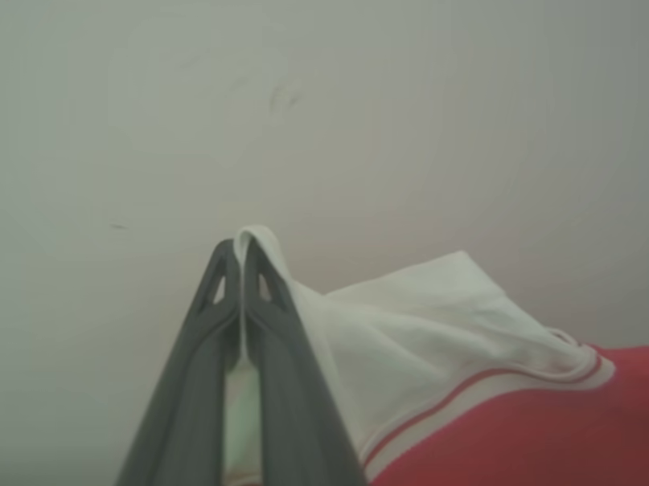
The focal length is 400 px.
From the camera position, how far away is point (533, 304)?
36.2 cm

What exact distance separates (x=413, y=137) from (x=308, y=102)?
0.252 feet

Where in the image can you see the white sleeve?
[414,323]

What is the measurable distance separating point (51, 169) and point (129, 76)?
86 millimetres

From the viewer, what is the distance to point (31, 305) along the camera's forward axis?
0.923ft

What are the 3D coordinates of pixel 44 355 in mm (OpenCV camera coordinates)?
(-229, 94, 294)

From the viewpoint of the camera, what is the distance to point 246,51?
0.764 ft

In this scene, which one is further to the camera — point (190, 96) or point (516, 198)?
point (516, 198)

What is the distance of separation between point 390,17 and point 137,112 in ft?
0.573

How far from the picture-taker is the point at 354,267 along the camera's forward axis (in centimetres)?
31.5

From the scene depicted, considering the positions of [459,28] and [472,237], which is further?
[472,237]

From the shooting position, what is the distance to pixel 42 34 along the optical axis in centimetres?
20.5

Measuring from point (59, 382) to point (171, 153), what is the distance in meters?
0.222

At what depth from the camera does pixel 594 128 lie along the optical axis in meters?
0.303

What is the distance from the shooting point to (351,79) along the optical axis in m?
0.253

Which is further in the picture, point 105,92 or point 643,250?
point 643,250

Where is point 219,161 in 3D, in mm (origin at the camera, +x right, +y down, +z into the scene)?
(-71, -56, 260)

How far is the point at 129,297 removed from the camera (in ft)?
0.965
